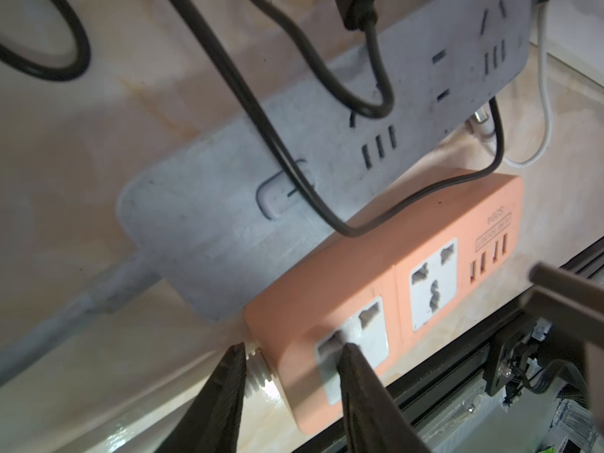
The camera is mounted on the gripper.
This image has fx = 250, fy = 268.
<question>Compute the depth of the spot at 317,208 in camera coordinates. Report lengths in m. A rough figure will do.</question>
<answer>I'd say 0.07 m.</answer>
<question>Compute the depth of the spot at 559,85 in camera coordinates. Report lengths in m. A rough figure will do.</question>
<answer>I'd say 0.20 m.</answer>
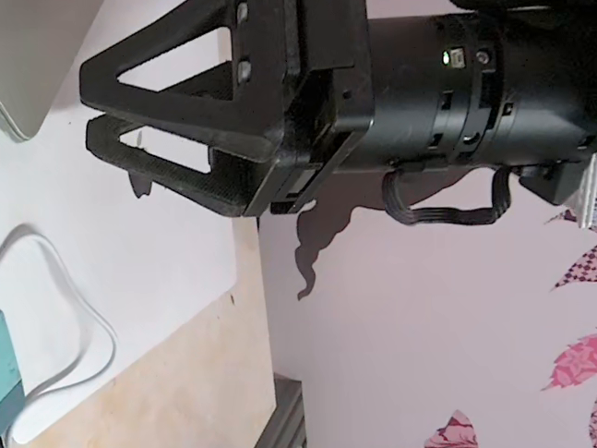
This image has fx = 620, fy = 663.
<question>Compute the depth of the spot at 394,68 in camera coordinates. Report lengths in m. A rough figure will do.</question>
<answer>I'd say 0.27 m.</answer>
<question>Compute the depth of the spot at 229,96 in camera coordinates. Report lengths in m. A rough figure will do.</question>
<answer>I'd say 0.28 m.</answer>
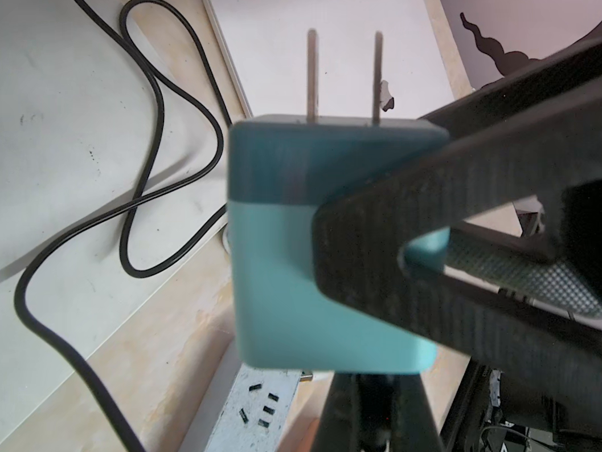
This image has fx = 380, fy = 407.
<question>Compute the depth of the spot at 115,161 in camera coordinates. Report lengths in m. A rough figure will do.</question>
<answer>I'd say 0.21 m.</answer>
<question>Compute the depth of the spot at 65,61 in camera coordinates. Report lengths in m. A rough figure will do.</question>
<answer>I'd say 0.20 m.</answer>
